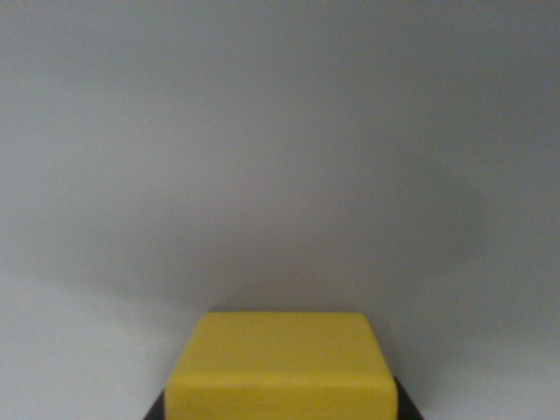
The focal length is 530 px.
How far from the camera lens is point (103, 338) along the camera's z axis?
0.470 feet

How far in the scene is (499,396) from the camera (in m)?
0.144

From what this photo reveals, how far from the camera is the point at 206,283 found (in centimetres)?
14.1

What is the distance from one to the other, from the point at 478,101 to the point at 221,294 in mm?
81

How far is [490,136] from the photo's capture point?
0.135m

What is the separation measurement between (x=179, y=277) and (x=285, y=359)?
0.044 meters

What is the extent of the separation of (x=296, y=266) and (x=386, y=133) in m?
0.041

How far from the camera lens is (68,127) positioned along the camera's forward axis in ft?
0.446

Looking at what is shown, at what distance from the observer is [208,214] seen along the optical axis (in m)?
0.138

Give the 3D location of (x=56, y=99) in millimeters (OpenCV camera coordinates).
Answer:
(-57, -29, 135)

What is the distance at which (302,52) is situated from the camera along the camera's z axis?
0.132 meters

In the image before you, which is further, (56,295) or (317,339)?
(56,295)

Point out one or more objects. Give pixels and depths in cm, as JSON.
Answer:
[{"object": "yellow cube", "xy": [280, 368], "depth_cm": 10.4}]

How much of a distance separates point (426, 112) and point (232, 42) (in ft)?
0.168

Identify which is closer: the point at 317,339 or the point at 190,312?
the point at 317,339

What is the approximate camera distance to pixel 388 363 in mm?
143

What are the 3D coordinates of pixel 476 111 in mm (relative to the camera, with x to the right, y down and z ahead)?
(48, -26, 134)
